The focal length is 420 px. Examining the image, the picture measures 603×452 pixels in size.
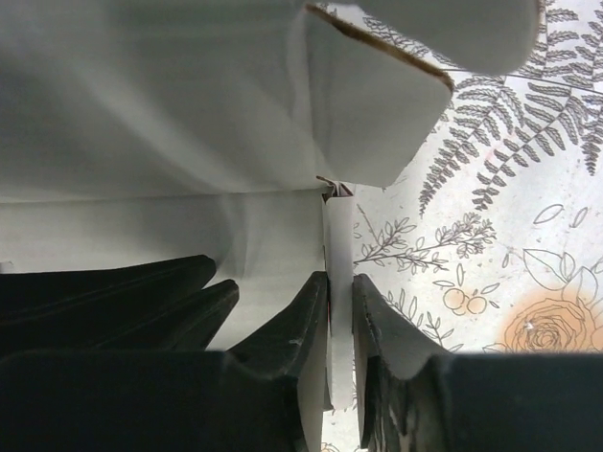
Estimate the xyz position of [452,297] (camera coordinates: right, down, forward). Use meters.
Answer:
(0.062, 0.029, 0.164)

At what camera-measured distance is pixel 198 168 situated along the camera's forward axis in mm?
146

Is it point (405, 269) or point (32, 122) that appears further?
point (405, 269)

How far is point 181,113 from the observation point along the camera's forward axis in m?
0.136

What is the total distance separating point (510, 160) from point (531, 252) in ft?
0.129

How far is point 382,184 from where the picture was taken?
0.498 ft

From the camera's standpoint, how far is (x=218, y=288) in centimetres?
14.3

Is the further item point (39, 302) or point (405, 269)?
point (405, 269)

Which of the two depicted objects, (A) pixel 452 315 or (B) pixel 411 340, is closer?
(B) pixel 411 340

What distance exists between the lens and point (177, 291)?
0.455 feet

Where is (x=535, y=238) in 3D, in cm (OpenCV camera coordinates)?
(9.3, 0.5, 15.6)

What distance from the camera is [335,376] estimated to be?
0.546 ft

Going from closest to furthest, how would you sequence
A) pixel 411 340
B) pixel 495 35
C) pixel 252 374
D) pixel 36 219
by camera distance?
pixel 252 374 < pixel 411 340 < pixel 495 35 < pixel 36 219

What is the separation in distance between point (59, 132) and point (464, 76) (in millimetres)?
135

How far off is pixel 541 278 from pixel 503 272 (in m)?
0.017

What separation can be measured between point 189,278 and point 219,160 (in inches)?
1.61

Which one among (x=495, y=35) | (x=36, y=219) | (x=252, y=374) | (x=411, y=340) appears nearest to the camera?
(x=252, y=374)

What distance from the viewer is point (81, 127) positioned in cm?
13.7

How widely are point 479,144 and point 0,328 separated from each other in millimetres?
148

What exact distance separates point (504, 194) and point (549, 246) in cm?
3.0

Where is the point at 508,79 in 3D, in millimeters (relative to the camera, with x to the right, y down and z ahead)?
(73, -52, 140)

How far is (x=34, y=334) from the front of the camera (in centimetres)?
9.8

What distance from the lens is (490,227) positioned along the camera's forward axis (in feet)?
0.510
